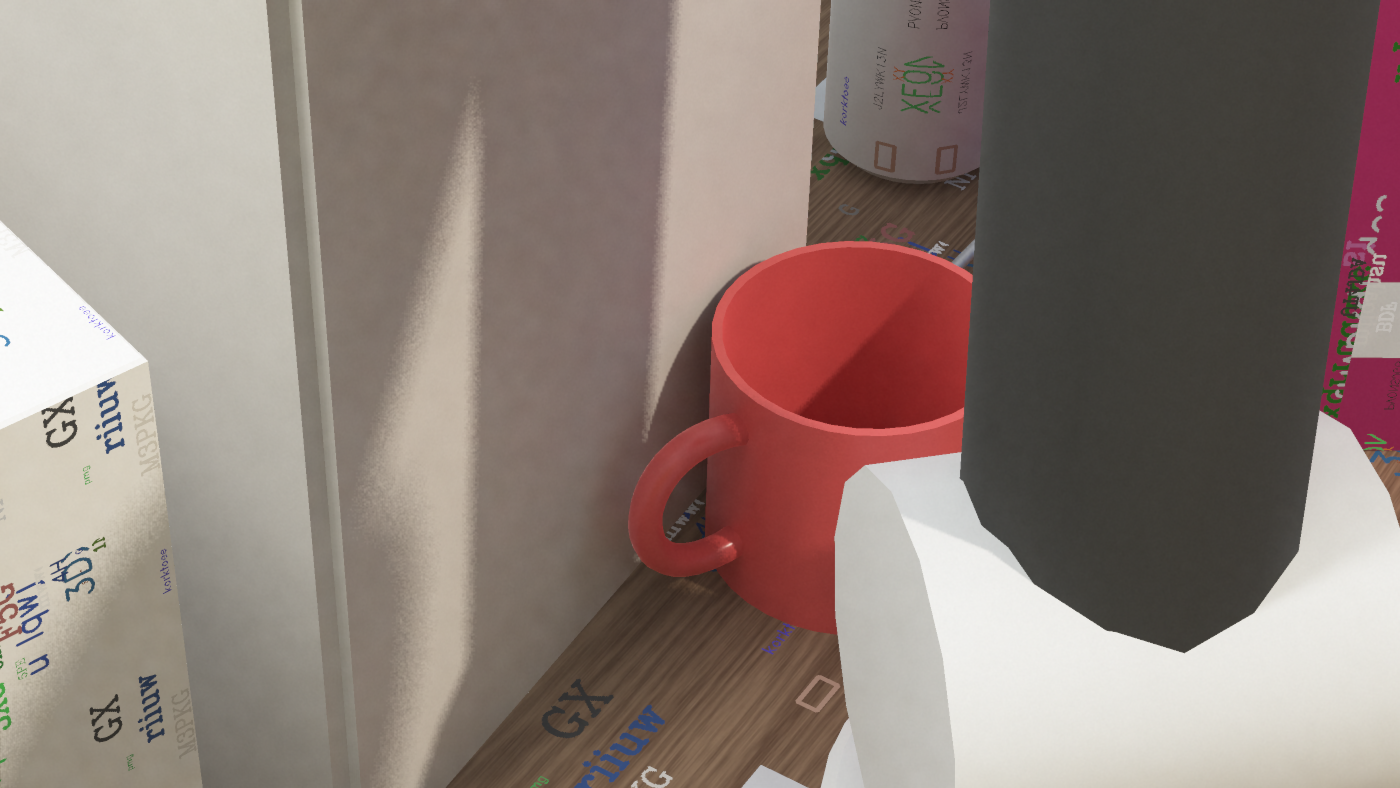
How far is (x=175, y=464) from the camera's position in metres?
0.72

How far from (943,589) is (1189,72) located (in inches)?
5.74

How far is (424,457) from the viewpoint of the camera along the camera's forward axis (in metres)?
0.74

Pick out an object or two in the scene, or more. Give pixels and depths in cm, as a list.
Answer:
- mug [824,366]: 91.7 cm

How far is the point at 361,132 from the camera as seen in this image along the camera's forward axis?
0.66 meters

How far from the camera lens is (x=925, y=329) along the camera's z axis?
0.90 meters

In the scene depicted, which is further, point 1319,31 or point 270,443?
point 270,443

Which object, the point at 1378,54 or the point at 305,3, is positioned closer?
the point at 305,3

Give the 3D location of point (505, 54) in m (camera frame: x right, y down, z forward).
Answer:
(-0.047, -0.081, 0.703)

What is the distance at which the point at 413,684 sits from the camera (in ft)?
2.57

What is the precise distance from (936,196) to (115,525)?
21.31 inches

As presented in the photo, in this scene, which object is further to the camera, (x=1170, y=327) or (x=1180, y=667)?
(x=1180, y=667)

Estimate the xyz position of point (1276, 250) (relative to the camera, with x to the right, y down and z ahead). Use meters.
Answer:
(0.124, -0.031, 0.629)

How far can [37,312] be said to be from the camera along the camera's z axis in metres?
0.53

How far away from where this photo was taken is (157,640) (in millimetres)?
568

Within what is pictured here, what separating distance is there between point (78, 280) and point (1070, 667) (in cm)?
25.2

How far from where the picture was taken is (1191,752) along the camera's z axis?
0.69 m

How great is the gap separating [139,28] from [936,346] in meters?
0.34
